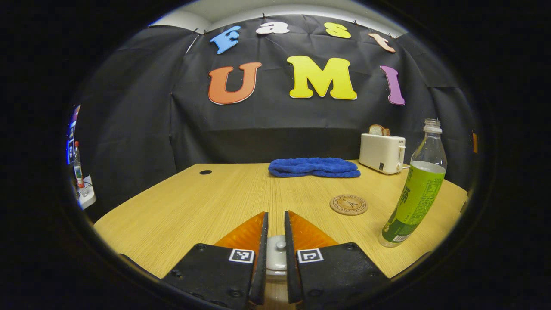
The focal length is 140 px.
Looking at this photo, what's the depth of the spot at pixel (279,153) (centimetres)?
Estimated at 61.6 centimetres.
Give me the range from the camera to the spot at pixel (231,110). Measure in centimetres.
About 60.6 centimetres.
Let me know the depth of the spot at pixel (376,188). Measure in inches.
Looks like 11.8 inches.
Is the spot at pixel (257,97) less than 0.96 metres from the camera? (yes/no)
Yes.
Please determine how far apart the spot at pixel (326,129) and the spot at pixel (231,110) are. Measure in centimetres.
Best guess: 45.7 centimetres.
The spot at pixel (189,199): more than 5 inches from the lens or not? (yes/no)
Yes.
